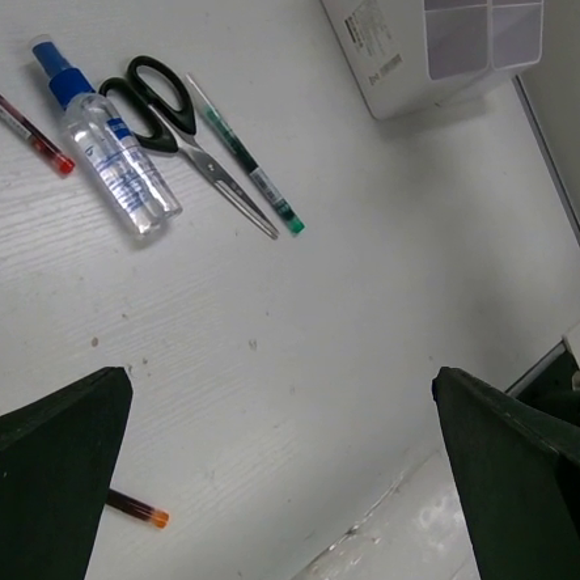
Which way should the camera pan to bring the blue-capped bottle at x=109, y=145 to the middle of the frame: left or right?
Left
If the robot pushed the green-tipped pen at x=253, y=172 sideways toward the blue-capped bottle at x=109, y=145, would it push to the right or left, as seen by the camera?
Left
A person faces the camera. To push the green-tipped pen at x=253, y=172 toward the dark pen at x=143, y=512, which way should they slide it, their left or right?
Right
